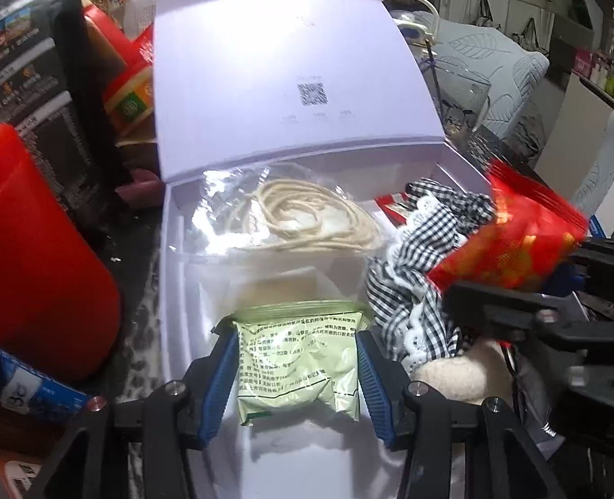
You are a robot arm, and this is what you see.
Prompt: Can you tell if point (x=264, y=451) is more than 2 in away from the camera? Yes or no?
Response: Yes.

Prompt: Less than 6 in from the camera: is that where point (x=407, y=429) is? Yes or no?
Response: Yes.

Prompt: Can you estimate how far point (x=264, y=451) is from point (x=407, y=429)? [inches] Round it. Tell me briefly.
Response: approx 3 in

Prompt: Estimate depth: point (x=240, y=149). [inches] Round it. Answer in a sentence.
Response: Point (x=240, y=149) sits about 7 in away.

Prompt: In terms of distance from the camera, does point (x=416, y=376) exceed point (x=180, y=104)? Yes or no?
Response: No.

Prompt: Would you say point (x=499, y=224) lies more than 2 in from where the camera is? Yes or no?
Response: Yes.

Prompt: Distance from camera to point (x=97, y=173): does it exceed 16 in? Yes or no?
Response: No.

